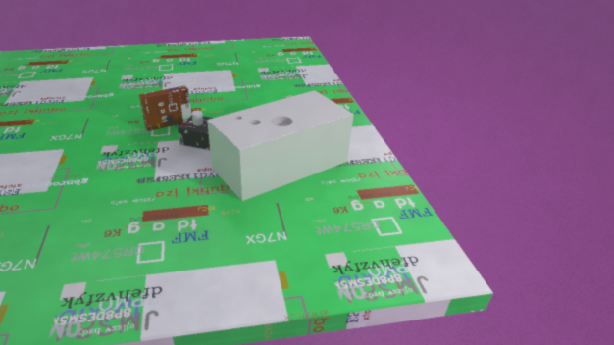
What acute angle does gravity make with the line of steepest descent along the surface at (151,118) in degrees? 1
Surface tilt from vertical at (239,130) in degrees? 90
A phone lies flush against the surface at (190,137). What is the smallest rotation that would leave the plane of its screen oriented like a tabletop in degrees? 90
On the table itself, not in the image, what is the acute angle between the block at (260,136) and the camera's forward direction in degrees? 52
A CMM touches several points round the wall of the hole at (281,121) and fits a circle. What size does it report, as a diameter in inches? 1
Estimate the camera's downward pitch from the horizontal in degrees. 35
